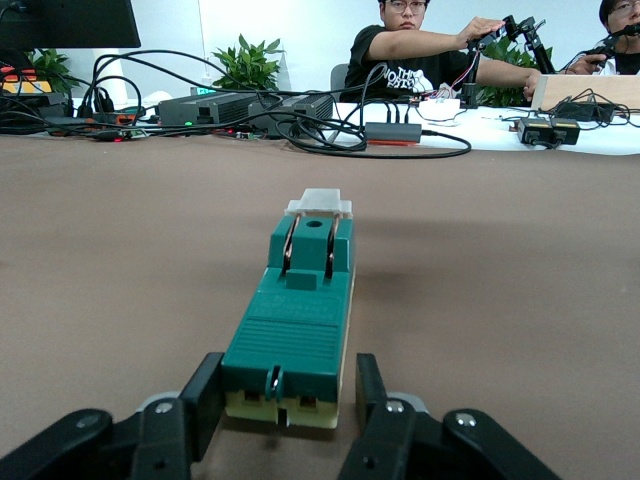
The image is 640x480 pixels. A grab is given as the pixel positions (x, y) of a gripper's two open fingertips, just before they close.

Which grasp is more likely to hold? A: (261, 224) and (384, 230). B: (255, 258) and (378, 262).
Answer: B

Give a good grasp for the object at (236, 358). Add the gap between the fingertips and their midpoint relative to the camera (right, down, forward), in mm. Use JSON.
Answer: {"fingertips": [[244, 294], [371, 303]], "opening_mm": 66, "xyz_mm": [-8, 28, 199]}

